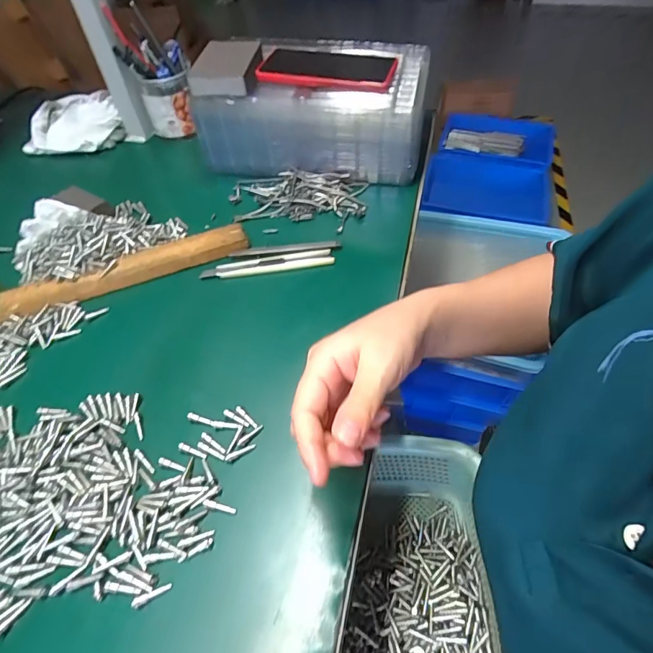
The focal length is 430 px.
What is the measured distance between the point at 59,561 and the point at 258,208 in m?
0.406

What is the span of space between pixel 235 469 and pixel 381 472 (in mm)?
206

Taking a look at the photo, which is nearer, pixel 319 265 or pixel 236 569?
pixel 236 569

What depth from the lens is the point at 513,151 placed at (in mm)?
1606

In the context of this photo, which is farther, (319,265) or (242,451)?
(319,265)

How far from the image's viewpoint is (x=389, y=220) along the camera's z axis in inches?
20.47

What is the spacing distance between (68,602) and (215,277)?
0.295m

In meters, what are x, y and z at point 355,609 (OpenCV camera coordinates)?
(0.026, 0.257, 0.403)

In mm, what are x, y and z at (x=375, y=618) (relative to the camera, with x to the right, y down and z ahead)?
(43, 257, 391)

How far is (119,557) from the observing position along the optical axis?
29.8 centimetres

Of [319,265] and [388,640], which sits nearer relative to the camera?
[388,640]

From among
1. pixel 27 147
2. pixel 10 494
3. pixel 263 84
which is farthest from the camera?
pixel 27 147

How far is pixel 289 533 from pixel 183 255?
30.2 centimetres

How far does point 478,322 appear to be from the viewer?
339 millimetres

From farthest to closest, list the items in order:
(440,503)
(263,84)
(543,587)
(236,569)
(263,84) > (440,503) > (236,569) > (543,587)

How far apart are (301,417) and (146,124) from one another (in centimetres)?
56.7

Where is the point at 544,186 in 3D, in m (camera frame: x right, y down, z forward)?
(0.725, -0.466, 1.432)

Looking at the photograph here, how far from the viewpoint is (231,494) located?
0.322 meters

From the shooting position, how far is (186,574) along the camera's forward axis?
29.2 centimetres

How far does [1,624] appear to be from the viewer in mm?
279

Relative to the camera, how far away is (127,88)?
1.913ft

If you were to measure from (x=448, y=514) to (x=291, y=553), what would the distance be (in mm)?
218

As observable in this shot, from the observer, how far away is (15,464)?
13.52 inches
